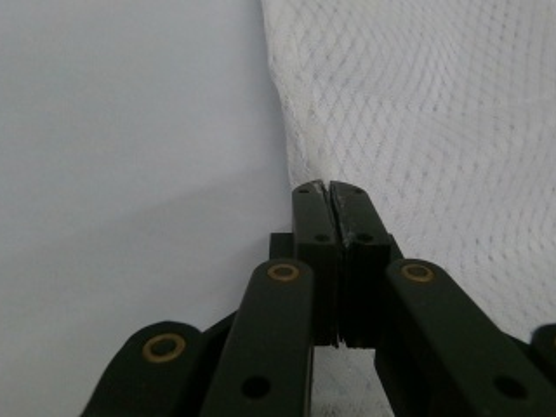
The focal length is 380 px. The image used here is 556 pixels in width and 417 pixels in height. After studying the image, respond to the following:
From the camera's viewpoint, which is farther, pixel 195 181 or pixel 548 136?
pixel 548 136

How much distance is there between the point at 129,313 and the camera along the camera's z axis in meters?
0.112

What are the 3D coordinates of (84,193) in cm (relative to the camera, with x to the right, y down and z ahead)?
(-6.0, -0.5, 11.9)

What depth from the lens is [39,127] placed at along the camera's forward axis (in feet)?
0.395

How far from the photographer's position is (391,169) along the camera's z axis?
0.499 feet

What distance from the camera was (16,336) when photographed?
0.343 ft

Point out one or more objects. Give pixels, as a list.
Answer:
- mesh [485,131]

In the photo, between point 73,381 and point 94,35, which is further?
point 94,35

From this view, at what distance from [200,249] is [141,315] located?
2.6 centimetres

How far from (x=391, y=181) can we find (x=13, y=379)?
13.8 centimetres

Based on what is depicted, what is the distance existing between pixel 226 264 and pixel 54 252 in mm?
51

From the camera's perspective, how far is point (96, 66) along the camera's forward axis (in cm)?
12.9

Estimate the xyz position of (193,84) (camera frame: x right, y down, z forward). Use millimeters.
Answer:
(-30, -45, 136)

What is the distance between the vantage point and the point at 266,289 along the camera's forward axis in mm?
69

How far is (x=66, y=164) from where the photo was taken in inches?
4.72

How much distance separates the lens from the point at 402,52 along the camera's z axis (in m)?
0.170

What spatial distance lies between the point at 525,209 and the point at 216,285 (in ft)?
0.471

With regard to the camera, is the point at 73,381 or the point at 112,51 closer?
the point at 73,381
